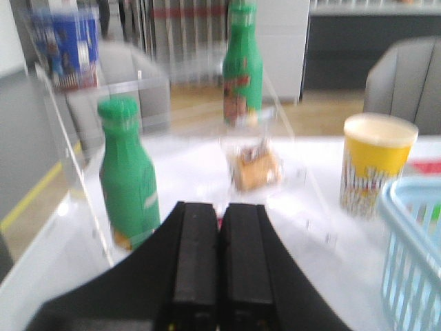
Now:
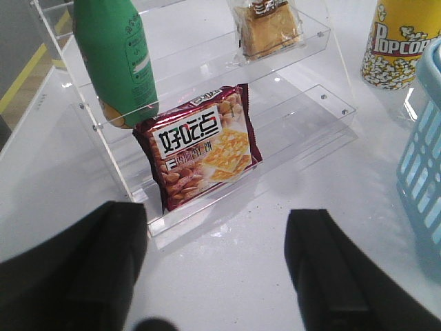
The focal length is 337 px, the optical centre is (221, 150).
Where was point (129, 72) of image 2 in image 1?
[140, 207]
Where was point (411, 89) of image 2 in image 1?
hidden
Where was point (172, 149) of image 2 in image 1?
hidden
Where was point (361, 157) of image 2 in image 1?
[347, 282]
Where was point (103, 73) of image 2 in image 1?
[119, 208]
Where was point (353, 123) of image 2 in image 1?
[337, 248]
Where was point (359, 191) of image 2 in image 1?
[348, 316]
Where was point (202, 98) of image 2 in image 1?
hidden
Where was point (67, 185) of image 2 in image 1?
hidden
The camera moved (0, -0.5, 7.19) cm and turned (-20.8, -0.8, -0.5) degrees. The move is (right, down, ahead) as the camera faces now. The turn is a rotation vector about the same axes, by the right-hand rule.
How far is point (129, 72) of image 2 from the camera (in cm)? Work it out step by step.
Match in image 1: (140, 207)
Lens distortion: small
Without the rotation = (140, 207) rotated by (20.8, 0.8, 0.5) degrees = (145, 83)
Disparity in x = 145 - 129 = 16 px
Pixels from centre = 145 - 221 = -76 px
Depth = (focal length * move right - pixels from centre * move ahead) / disparity = (337 * 0 - (-76) * 7.19) / 16 = (0 - (-546.44)) / 16 = 546.44 / 16 = 34.2 cm
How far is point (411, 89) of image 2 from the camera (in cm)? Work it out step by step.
Match in image 1: hidden, so can't triangulate
Depth ~ 57.9 cm
